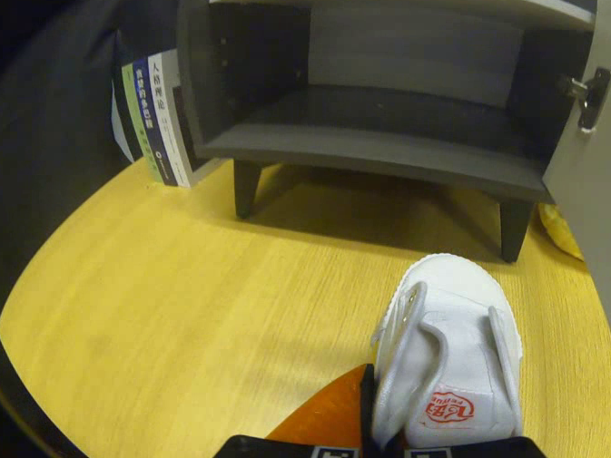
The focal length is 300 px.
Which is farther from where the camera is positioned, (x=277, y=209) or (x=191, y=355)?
(x=277, y=209)

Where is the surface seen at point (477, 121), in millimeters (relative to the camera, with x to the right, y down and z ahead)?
(179, -143, 269)

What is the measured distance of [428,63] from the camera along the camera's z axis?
34.3cm

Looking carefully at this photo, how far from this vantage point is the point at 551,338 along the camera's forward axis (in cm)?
18.1

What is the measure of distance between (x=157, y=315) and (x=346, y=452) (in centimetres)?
27.5

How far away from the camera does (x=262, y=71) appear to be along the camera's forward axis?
329mm

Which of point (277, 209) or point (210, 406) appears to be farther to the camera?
point (277, 209)

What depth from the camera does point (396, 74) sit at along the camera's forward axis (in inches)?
14.71

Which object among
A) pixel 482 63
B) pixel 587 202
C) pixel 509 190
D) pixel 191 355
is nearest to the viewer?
pixel 587 202

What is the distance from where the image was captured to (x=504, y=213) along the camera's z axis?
0.786 ft

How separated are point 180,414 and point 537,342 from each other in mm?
325

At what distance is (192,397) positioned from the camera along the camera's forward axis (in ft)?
0.66

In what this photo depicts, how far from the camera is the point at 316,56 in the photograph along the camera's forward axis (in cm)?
40.0

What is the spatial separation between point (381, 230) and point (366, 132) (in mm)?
128

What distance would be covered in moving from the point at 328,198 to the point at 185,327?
0.24m

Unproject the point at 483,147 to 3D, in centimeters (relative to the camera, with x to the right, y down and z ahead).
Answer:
(14.8, -8.6, 21.6)

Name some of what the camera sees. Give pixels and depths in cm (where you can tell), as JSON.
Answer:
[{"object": "metal hinge", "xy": [591, 97], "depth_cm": 9.8}, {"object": "white shoe", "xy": [453, 350]}, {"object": "yellow wooden table", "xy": [181, 313], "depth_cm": 27.4}, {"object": "grey shoe cabinet", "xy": [389, 77], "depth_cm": 38.0}]

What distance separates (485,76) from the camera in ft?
1.04
